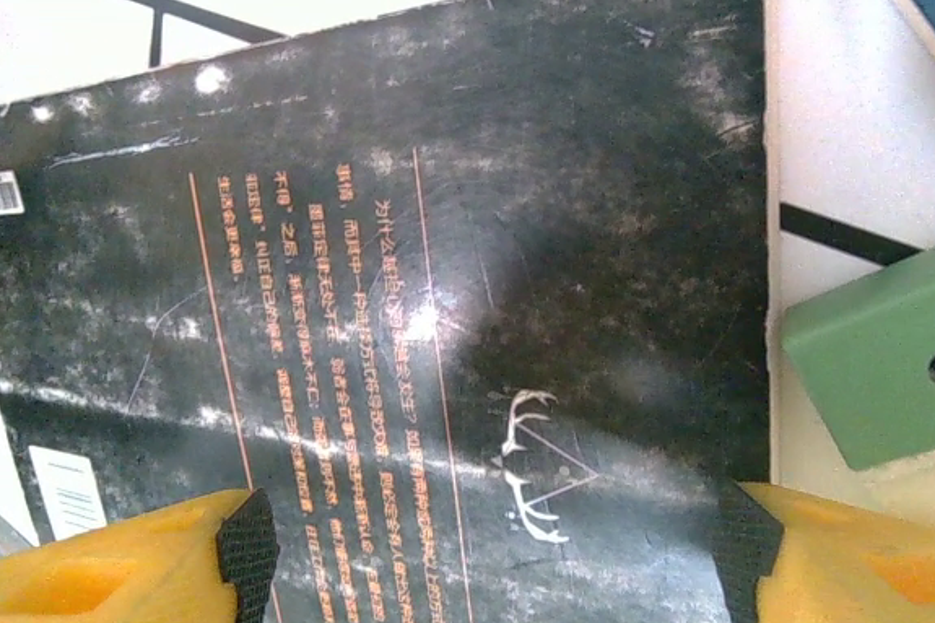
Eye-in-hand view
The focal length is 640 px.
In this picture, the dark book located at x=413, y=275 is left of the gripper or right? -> left
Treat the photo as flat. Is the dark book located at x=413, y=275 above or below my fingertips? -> above
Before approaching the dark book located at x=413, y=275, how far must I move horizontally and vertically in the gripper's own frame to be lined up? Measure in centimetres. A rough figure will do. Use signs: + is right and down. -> [-1, -2]
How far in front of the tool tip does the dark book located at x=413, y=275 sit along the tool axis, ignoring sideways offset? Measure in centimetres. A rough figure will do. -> 4
